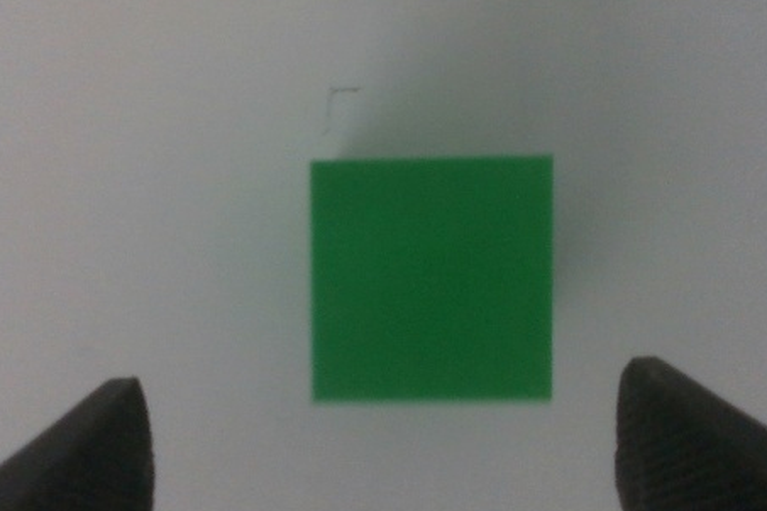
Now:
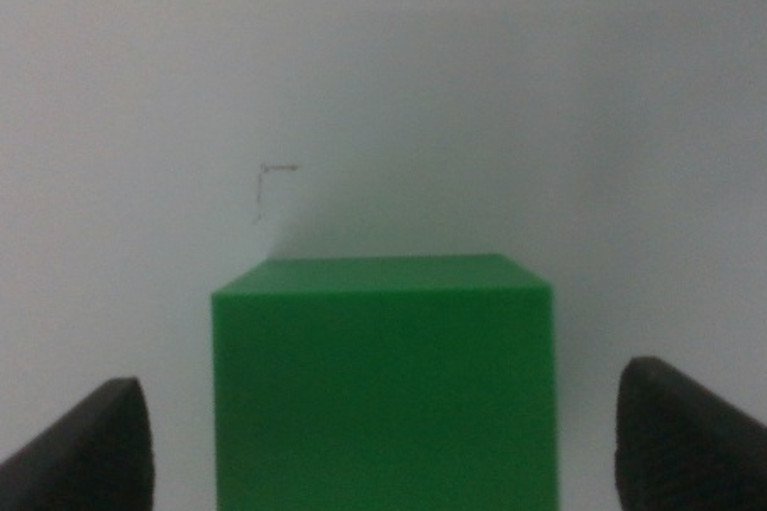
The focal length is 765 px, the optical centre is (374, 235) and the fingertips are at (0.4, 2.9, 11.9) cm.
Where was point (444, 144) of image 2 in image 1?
[474, 73]
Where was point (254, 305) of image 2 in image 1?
[343, 171]
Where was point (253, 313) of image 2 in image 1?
[341, 177]
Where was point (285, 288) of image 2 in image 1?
[362, 159]
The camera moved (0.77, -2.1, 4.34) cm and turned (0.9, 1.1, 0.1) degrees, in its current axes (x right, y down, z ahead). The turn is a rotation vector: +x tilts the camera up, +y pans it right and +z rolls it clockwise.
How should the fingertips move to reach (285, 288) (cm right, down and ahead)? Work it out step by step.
Same point in image 1: (362, 159)
Lens distortion: small
Without the rotation = (362, 159) rotated by (-0.9, -1.1, -0.1) degrees = (347, 171)
Shift in y = 171 − 288 = -117 px
Pixels from centre = 171 − 235 = -64 px
Depth = (focal length × move down − pixels from centre × move ahead) / shift = (765 × (-2.1) − (-64) × 4.34) / (-117) = (-1606.5 − (-277.76)) / (-117) = -1328.74 / (-117) = 11.4 cm
Right of the camera = (x − centre x) × depth / focal length = (285 − 374) × 11.4 / 765 = -1.3 cm
Down from the camera = (y − centre y) × depth / focal length = (288 − 235) × 11.4 / 765 = 0.8 cm
From the fingertips = (right, down, depth) − fingertips = (-1.3, 0.8, 11.4) − (0.4, 2.9, 11.9) = (-1.7, -2.1, -0.5) cm
Between the fingers? no
